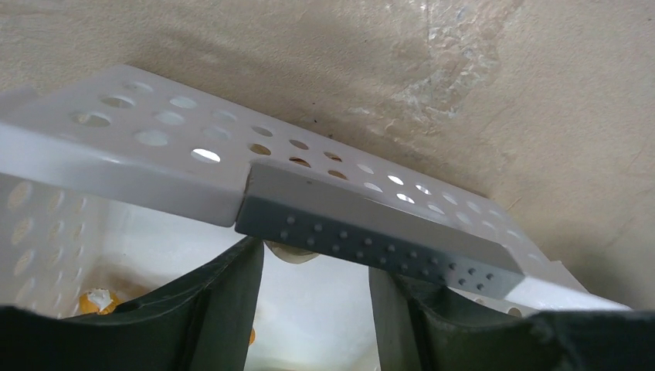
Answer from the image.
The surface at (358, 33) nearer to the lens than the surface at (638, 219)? Yes
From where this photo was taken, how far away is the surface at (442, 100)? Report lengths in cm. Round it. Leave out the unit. 15
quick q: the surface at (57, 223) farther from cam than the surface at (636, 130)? No
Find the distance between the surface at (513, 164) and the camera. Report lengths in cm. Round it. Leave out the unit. 17
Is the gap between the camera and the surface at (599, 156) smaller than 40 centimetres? Yes
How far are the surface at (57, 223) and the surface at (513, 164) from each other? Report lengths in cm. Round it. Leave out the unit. 21
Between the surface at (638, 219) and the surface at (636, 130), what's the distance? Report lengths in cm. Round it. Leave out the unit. 7
